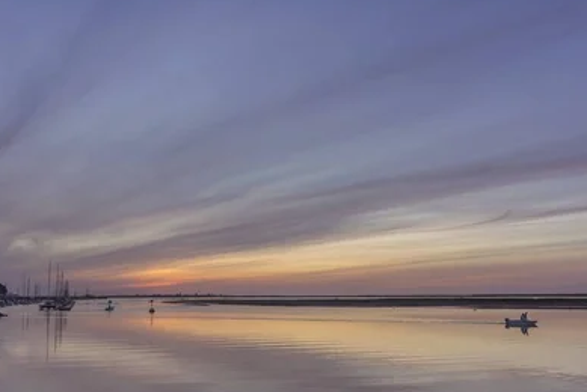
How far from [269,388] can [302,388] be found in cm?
132

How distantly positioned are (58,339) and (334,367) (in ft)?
104

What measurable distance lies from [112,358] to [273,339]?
17.0 meters

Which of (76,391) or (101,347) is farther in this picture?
(101,347)

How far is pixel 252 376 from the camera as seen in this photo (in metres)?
31.8

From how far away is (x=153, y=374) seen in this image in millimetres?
33317

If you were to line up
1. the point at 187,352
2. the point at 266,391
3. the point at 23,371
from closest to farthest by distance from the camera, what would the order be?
the point at 266,391
the point at 23,371
the point at 187,352

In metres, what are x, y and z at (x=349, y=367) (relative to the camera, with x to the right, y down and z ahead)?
(2.81, 8.66, 35.84)

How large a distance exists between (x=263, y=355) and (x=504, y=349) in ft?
53.7

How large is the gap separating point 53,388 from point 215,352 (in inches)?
647

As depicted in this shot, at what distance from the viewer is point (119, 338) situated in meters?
60.9

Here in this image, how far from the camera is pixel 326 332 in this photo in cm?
6666

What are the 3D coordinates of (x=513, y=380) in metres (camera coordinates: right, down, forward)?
(9.39, 7.91, 30.48)

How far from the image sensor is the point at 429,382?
98.6 feet

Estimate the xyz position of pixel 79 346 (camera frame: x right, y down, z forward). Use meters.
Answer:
(-15.82, 11.10, 51.87)

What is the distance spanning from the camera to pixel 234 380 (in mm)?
30462

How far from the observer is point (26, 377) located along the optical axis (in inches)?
1318

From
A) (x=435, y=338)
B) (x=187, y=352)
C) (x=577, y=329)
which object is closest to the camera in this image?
(x=187, y=352)

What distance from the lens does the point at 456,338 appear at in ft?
187

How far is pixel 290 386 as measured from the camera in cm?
2843

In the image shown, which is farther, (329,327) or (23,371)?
(329,327)

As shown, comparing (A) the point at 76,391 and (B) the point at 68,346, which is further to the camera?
(B) the point at 68,346

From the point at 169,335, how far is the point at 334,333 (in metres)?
15.0
